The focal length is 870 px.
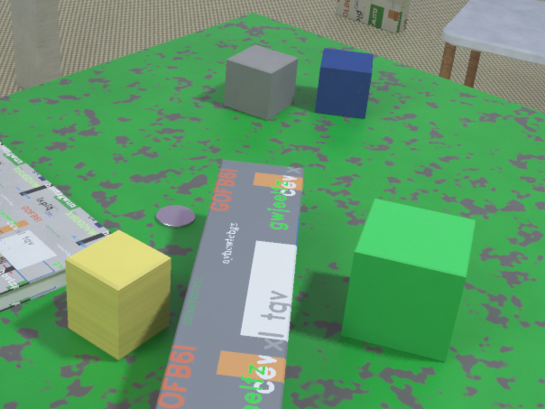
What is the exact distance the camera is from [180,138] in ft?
1.821

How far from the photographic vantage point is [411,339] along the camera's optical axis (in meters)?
0.391

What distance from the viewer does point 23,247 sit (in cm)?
42.1

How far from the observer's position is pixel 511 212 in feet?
1.674

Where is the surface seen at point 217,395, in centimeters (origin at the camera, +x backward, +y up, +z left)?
(-30.8, -6.7, 2.0)

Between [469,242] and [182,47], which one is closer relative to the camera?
[469,242]

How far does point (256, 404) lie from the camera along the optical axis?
0.306m

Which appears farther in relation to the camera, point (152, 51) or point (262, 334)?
point (152, 51)

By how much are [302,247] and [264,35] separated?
312 millimetres

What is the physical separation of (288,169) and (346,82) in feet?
0.513

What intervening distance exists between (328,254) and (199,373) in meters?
0.156

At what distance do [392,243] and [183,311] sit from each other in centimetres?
9.9

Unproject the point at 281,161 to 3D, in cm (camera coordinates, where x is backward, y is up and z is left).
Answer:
(-54.0, 2.7, -0.5)

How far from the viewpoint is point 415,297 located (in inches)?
14.92

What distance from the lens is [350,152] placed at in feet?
1.832

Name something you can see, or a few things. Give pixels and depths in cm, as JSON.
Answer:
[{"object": "block", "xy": [118, 293], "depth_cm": 35.5}, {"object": "cube", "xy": [344, 83], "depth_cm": 59.0}]

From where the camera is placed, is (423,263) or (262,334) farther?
(423,263)

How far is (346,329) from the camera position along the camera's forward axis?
1.307 ft
